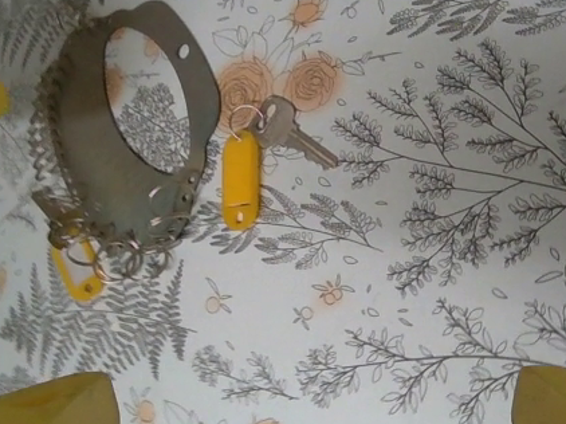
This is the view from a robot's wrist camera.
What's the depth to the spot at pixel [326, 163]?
about 9.2 inches

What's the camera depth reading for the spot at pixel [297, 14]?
about 10.0 inches

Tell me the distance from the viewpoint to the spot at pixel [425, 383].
about 7.8 inches

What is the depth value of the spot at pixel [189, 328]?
about 10.3 inches

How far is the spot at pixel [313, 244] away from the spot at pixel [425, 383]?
about 2.9 inches

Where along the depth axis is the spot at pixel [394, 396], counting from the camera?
about 8.0 inches

